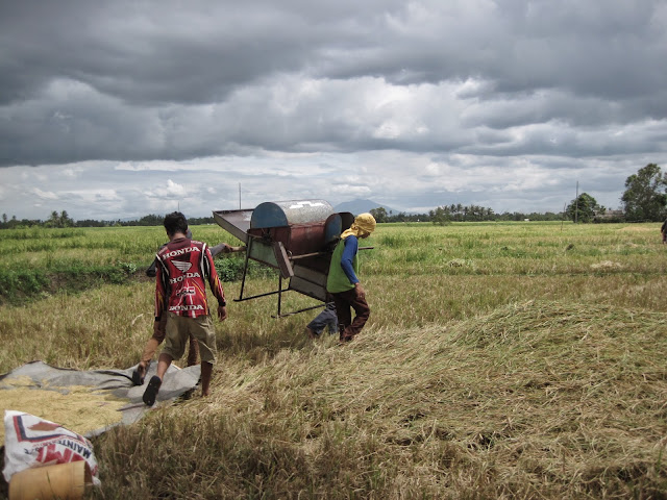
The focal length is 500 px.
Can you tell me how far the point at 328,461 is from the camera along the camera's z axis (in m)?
3.11

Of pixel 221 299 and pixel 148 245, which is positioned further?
pixel 148 245

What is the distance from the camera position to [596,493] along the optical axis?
296 centimetres

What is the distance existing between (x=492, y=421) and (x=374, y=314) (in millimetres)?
3656

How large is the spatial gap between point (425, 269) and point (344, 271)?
844 centimetres

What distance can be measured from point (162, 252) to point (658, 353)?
4.40 m

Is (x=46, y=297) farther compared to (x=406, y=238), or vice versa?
(x=406, y=238)

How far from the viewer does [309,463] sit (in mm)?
3098

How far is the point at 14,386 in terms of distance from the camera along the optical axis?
4.37 m

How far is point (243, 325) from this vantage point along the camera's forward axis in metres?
6.59

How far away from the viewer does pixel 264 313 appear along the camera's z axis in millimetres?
7500

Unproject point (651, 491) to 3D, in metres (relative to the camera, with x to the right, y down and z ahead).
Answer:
(1.85, 1.40, 2.89)

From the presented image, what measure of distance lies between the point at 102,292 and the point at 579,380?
8.85 metres

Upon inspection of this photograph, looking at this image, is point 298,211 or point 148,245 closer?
point 298,211

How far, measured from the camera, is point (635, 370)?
415 cm

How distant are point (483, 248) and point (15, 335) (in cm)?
1653

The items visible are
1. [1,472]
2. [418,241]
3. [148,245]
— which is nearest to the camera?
[1,472]

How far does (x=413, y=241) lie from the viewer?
2292cm

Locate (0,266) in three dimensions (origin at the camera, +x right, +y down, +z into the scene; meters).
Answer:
(-8.24, 0.40, 12.33)

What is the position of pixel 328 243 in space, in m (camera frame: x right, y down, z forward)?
(-0.05, -0.08, 5.70)

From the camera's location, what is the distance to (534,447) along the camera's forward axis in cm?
331

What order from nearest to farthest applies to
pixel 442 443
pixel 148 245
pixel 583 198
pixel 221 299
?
pixel 442 443 < pixel 221 299 < pixel 148 245 < pixel 583 198

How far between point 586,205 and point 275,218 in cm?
7954
